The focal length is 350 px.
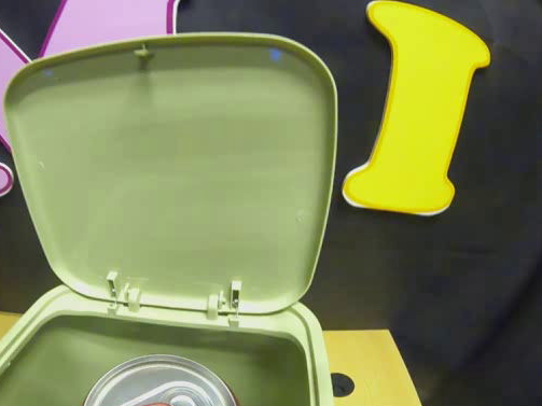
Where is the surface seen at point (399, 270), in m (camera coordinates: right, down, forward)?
(0.196, 0.099, 0.480)

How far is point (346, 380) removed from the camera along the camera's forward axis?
456mm

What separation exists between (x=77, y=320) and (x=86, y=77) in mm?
206

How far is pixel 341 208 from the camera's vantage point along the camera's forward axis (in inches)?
16.30

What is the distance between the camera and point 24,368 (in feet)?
0.533

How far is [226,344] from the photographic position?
0.240m

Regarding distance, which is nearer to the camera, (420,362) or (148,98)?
(148,98)

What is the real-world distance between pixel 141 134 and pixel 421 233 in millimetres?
390

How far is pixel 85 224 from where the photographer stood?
0.206m

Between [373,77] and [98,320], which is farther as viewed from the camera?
[373,77]

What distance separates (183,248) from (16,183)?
11.18 inches

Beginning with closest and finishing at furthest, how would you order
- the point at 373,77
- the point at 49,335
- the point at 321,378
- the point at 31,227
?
the point at 321,378 → the point at 49,335 → the point at 373,77 → the point at 31,227

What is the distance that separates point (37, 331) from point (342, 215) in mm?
354

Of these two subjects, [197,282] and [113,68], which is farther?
[197,282]

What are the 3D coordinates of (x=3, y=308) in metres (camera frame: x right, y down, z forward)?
(-0.511, 0.216, 0.487)

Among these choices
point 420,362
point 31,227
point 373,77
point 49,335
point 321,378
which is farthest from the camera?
point 420,362

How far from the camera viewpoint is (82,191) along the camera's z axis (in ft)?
0.644

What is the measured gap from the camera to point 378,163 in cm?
38.4

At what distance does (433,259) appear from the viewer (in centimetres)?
47.1

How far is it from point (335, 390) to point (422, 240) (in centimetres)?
27.2

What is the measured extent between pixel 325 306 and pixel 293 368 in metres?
0.332

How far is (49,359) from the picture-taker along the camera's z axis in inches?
7.85

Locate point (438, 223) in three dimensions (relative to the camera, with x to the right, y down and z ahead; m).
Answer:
(0.234, 0.016, 0.435)
